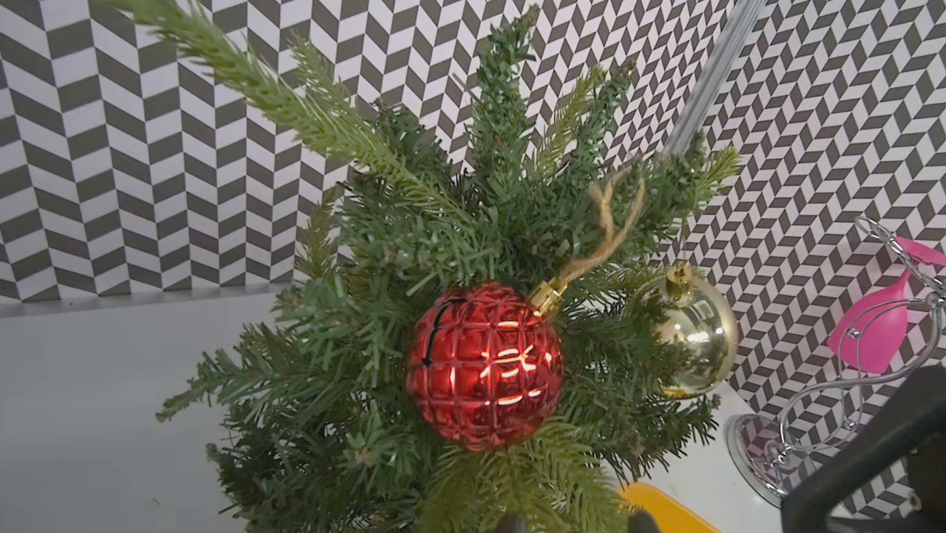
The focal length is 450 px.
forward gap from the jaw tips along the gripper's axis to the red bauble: 5 centimetres
